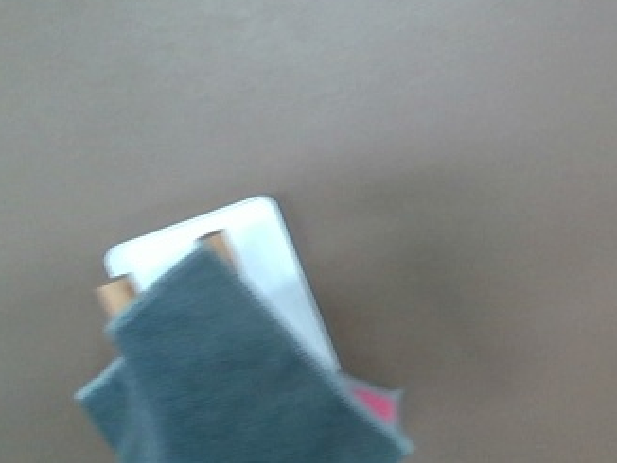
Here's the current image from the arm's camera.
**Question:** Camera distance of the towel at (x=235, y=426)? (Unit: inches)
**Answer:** ~14 inches

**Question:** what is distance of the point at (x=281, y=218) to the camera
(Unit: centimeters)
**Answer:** ~47 centimeters

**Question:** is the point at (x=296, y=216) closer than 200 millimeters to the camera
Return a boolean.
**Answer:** false

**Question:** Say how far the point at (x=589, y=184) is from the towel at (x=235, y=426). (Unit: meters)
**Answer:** ~0.28 meters

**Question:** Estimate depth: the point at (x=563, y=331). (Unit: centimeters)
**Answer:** ~49 centimeters

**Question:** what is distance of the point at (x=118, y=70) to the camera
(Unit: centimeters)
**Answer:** ~45 centimeters

